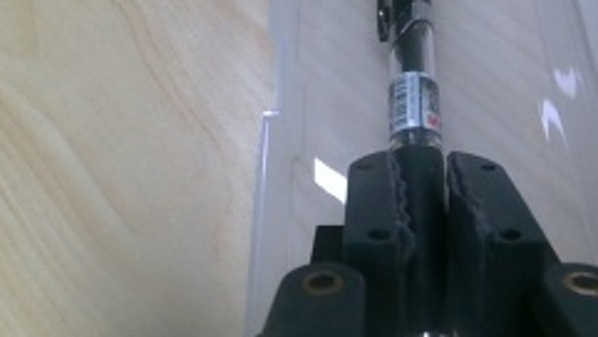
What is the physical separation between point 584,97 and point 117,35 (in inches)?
5.22

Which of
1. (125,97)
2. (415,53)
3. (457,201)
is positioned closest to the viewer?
(457,201)

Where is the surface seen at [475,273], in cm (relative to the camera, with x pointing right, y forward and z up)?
(2.5, 7.5, -1.5)

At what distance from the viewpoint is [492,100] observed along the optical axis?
0.132 m

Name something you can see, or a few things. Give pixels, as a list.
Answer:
- clear case (579, 117)

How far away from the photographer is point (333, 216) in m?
0.127

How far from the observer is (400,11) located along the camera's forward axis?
0.128 metres

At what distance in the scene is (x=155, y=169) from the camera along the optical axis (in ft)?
0.470

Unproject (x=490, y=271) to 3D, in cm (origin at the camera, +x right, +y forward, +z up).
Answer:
(2.6, 7.1, -1.4)

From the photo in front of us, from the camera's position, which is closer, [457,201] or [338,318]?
[338,318]

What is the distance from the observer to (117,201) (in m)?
0.141

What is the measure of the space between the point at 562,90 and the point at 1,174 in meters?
0.147

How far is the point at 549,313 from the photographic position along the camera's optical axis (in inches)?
2.49

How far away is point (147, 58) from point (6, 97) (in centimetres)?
4.1

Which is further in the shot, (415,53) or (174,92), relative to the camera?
(174,92)

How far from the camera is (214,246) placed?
0.426ft

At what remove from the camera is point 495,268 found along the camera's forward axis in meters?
0.071

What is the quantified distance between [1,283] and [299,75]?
0.088 metres
